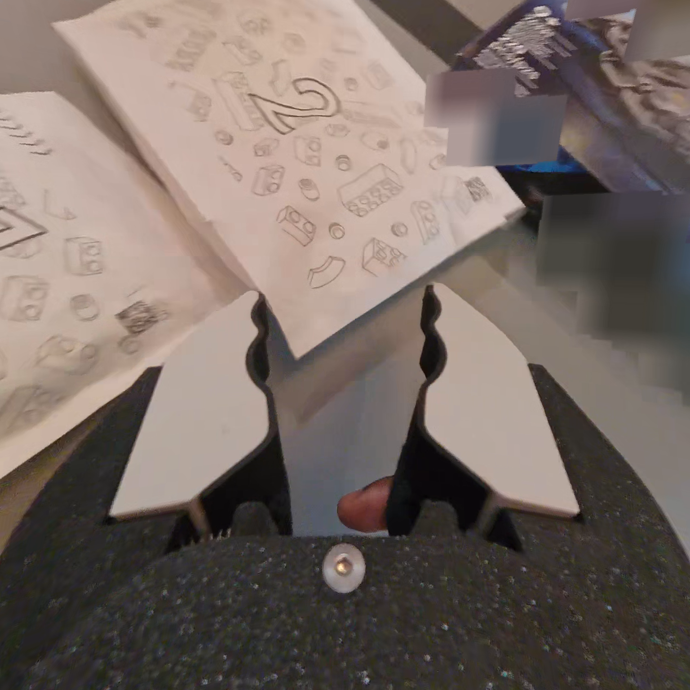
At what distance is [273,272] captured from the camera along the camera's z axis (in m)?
0.14

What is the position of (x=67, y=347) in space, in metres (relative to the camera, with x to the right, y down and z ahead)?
(-0.094, 0.000, 0.124)

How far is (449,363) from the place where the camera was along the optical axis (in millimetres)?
90

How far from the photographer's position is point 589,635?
46 millimetres

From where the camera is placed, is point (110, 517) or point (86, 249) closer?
point (110, 517)

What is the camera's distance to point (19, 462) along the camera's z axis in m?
0.12

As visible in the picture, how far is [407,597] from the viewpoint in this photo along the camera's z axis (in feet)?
0.16

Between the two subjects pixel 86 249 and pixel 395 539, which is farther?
pixel 86 249

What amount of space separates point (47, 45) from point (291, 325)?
0.19 meters

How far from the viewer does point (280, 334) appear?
16.3cm

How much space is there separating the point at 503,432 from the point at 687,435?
0.19 m

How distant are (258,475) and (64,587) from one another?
0.03 metres

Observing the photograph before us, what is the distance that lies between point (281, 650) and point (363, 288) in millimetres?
124

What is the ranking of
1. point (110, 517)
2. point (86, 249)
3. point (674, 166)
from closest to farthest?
point (110, 517)
point (86, 249)
point (674, 166)

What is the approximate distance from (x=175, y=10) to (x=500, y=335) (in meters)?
0.21

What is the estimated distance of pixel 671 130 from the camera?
16.9 centimetres

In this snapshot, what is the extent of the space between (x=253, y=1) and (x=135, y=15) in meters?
0.06

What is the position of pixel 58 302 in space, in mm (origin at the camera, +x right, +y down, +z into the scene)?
(-99, -15, 126)

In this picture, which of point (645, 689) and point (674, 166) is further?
point (674, 166)

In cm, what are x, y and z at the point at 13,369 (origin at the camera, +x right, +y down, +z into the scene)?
(-10.4, 0.7, 11.6)

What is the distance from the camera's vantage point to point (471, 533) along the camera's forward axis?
70mm

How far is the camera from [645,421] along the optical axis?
190 mm

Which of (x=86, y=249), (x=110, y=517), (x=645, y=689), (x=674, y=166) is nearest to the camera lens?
(x=645, y=689)
